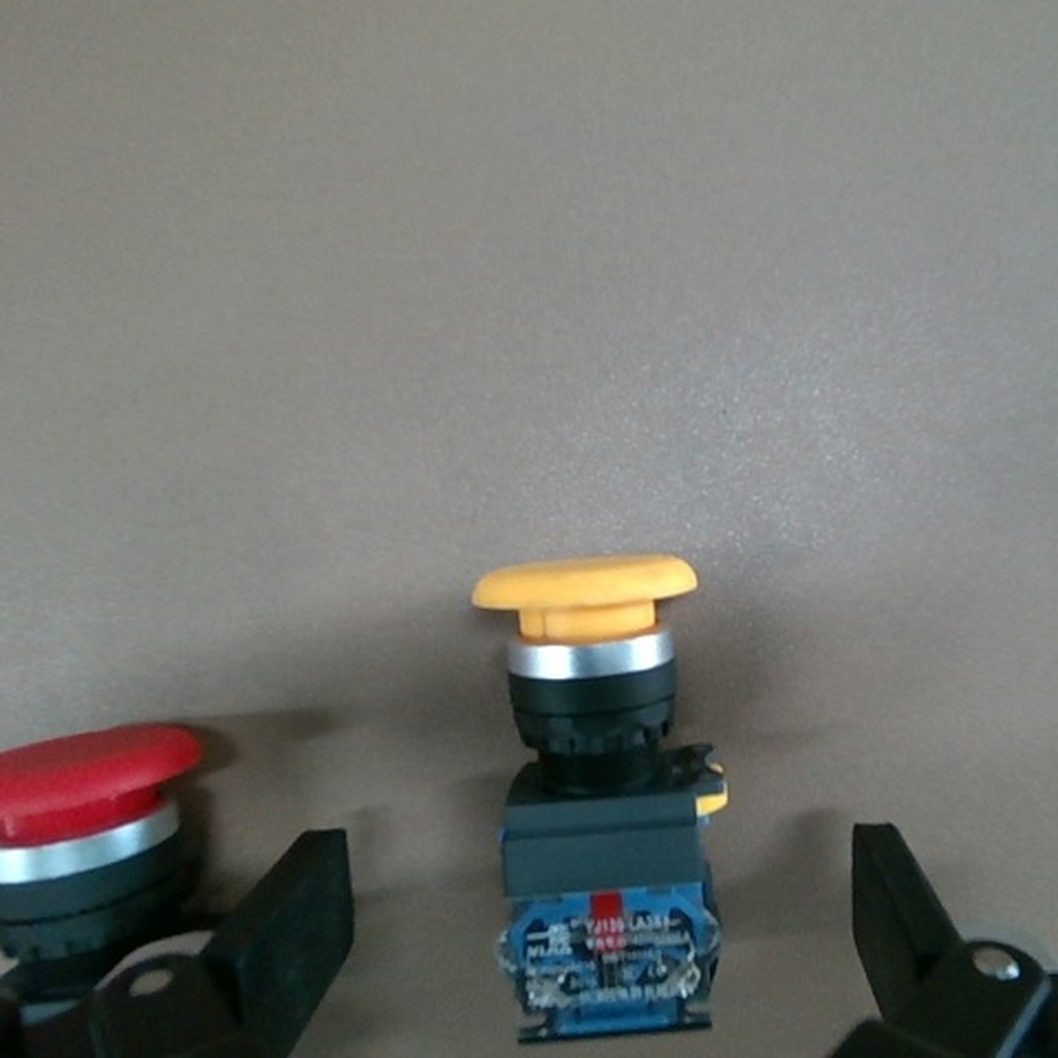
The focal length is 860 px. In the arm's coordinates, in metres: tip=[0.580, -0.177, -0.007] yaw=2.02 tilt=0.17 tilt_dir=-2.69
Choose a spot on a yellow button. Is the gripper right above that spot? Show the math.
Yellow button: at (594, 728)
Where the gripper would land: (601, 842)
Error right in the picture: about 0.000 m
Error up in the picture: about 0.025 m
Picture right, in the arm's axes = (cos(yaw), sin(yaw)) = (cos(2.02), sin(2.02)) = (-0.434, 0.901)
Picture up, in the arm's axes = (-sin(yaw), cos(yaw)) = (-0.901, -0.434)
Move = error right * picture right + error up * picture up = 0.000 * (-0.434, 0.901) + 0.025 * (-0.901, -0.434) = (-0.023, -0.011) m
Target = tip + move = (0.580, -0.177) + (-0.023, -0.011) = (0.557, -0.188) m
Distance to move = sqrt((-0.023)^2 + (-0.011)^2) = 0.025 m
Lined up (within 0.02 m)? 0.025 >= 0.02, so no
